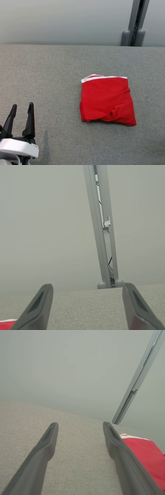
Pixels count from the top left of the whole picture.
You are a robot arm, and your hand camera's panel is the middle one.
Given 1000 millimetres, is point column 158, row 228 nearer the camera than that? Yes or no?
yes

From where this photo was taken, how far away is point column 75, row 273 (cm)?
72.7 centimetres

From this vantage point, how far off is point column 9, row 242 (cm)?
71.8 centimetres

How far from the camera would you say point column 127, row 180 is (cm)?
60.9 centimetres

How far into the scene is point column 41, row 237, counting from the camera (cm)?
69.8 centimetres

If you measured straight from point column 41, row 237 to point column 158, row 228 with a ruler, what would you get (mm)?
443 millimetres

